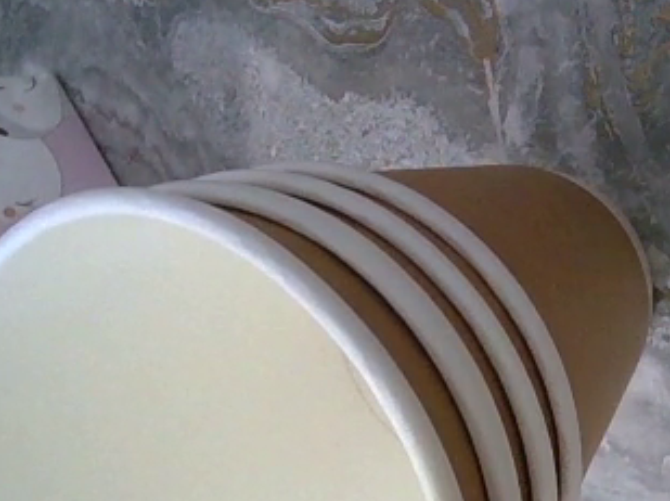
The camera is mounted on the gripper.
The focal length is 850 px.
- Is the spot at pixel (556, 313) farther from the camera than the spot at pixel (608, 291)? Answer yes or no.
- No
- Guess how far the spot at pixel (465, 484) is from the lens. Answer in a sentence.
- From the look of it, the spot at pixel (465, 484) is 9.0 cm from the camera.
- Let me know the depth of the spot at pixel (144, 389). Tell me briefly.
- The spot at pixel (144, 389) sits 14.8 cm from the camera.
- What's the depth to the spot at pixel (53, 413)? Answer in a sentence.
- The spot at pixel (53, 413) has a depth from the camera of 14.0 cm.
- is the spot at pixel (332, 460) behind the spot at pixel (222, 48) depth-wise
Answer yes or no.
- No
